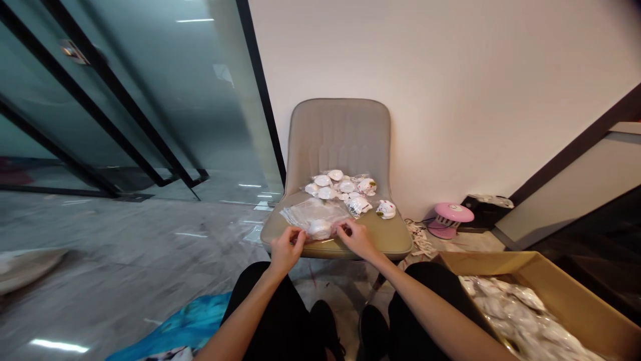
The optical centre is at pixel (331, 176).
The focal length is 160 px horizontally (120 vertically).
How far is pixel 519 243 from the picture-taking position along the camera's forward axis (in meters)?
0.872

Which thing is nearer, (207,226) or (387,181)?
(387,181)

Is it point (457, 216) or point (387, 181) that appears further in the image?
point (457, 216)

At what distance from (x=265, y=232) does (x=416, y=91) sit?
43.54 inches

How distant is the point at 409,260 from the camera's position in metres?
0.821

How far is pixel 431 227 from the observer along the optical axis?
1033 millimetres

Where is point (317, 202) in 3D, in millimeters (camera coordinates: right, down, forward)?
(-56, 137, 633)

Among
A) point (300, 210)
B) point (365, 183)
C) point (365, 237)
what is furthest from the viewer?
point (365, 183)

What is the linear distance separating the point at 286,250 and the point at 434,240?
1006 millimetres

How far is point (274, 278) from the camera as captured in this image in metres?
0.333

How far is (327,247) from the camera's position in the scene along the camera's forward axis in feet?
1.447

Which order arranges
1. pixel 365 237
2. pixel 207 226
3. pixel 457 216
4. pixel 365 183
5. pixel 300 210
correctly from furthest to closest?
1. pixel 207 226
2. pixel 457 216
3. pixel 365 183
4. pixel 300 210
5. pixel 365 237

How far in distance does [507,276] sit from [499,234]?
0.366 m

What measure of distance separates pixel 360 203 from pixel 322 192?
0.157 m

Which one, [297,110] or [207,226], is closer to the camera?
[297,110]

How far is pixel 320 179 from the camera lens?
0.641 meters

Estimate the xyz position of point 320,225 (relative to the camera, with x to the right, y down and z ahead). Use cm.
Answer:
(-3.1, 18.5, 45.7)

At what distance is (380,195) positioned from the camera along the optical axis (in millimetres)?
663

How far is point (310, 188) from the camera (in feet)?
2.171

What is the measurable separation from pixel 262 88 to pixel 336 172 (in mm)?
534

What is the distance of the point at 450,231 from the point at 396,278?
87.5 cm

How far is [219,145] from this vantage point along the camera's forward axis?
140.9 centimetres

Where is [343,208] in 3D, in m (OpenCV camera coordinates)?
(0.048, 0.162, 0.603)
